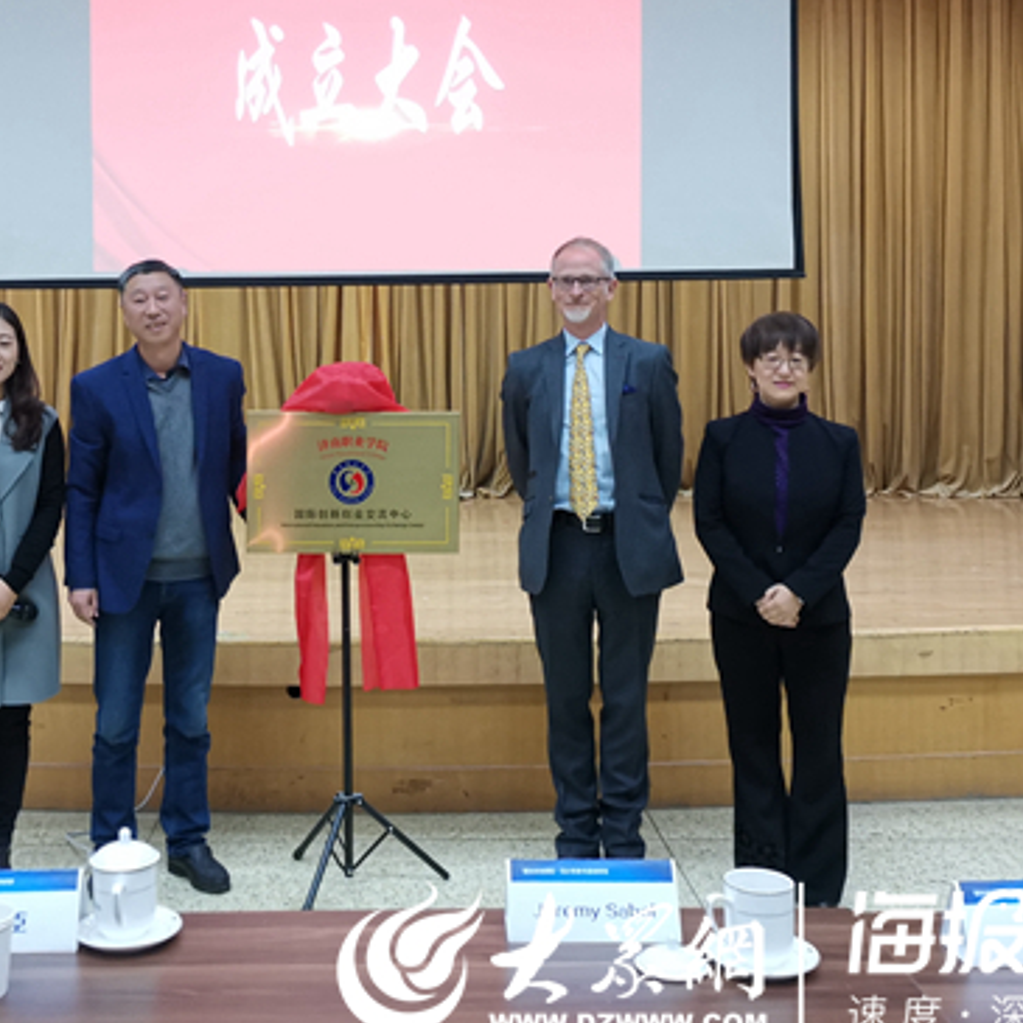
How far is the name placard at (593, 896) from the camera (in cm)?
185.1
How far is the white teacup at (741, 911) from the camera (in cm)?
172.8
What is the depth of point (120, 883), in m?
1.806
